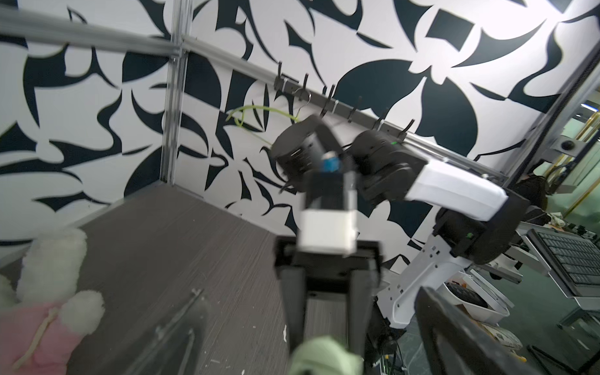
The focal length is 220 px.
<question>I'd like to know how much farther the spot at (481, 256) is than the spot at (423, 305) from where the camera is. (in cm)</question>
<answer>About 25.3 cm.</answer>
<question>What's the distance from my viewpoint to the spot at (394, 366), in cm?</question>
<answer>It's 53.3 cm away.</answer>
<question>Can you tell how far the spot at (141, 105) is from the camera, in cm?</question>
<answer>Looks like 63.8 cm.</answer>
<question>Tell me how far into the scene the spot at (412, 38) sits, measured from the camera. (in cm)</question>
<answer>I'd estimate 54.2 cm.</answer>
